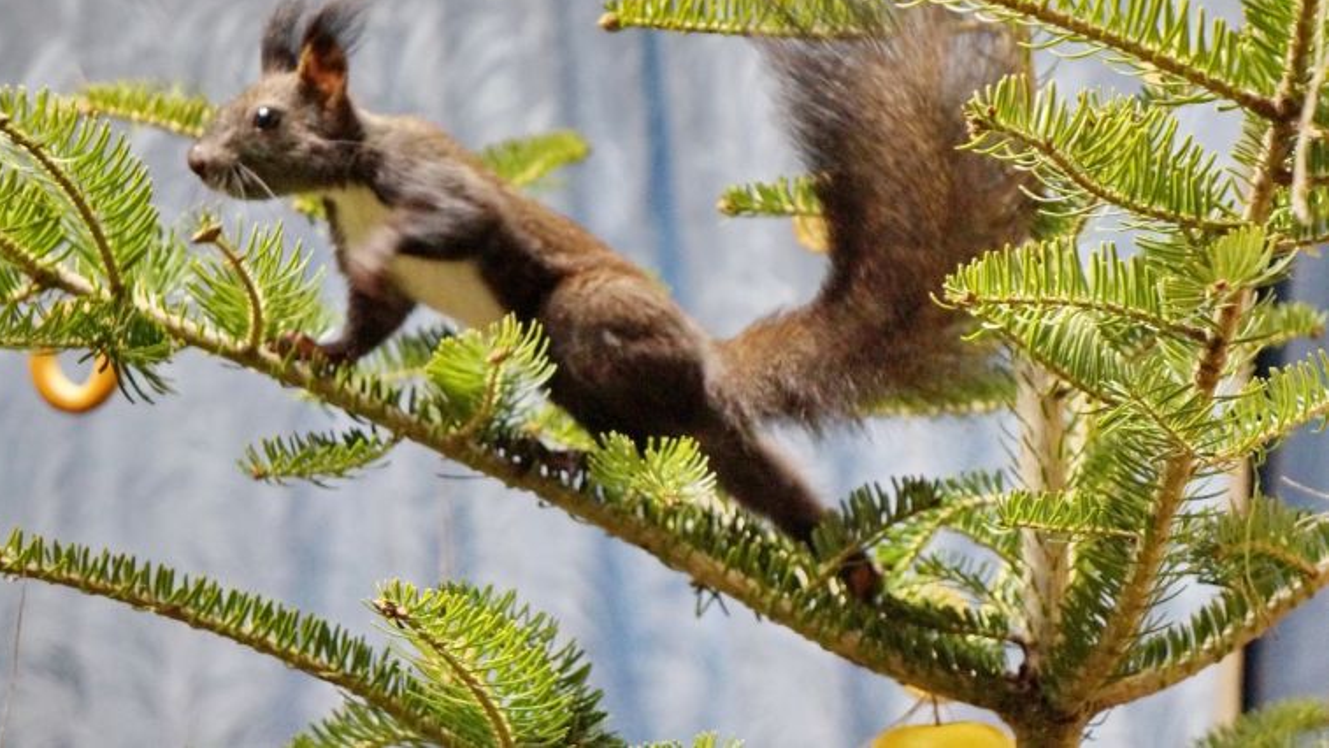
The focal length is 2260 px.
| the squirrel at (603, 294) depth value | 36.2 in. |
